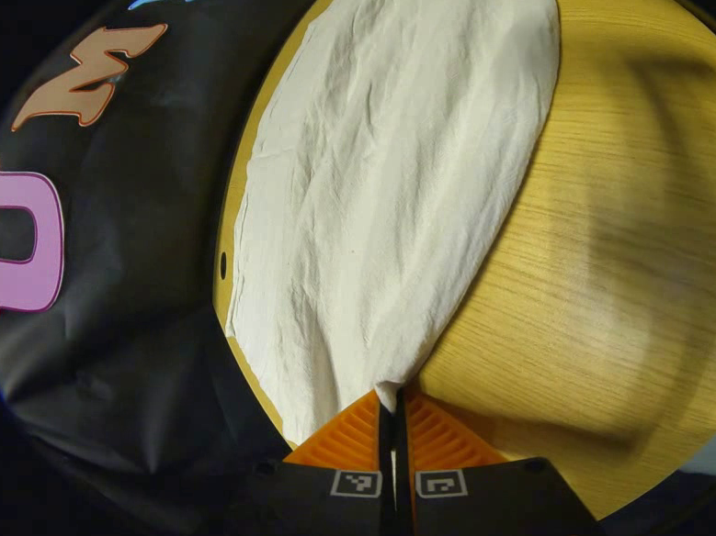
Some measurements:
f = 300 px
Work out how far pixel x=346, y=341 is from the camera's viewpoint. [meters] 0.154 m
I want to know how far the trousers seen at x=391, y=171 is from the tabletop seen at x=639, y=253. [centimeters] 10.7 cm
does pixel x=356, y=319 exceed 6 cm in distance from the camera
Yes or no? yes
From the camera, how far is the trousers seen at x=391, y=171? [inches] 5.0 in
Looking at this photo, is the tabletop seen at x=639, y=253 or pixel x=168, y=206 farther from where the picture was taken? pixel x=168, y=206
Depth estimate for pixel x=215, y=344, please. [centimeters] 59.0 cm
